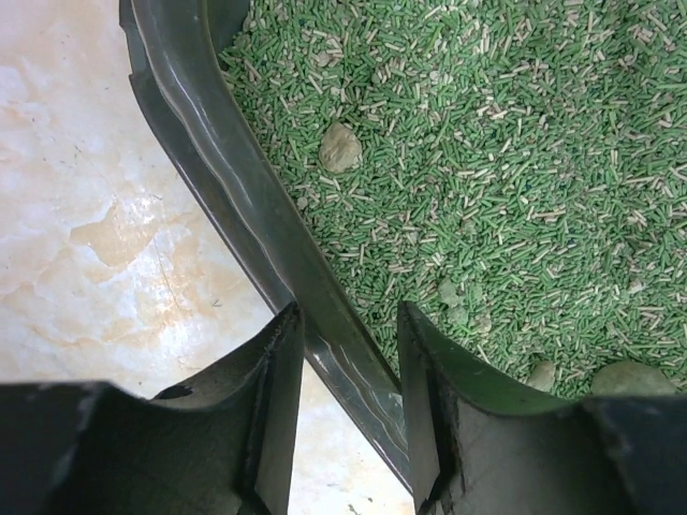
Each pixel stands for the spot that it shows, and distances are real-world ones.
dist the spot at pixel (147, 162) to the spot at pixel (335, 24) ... 107 mm
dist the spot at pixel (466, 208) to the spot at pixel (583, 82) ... 72 mm
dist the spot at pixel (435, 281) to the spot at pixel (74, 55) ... 193 mm
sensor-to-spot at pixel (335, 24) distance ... 173 mm
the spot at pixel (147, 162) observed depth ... 199 mm
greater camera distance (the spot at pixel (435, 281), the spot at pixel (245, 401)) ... the spot at pixel (435, 281)
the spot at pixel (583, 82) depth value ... 178 mm
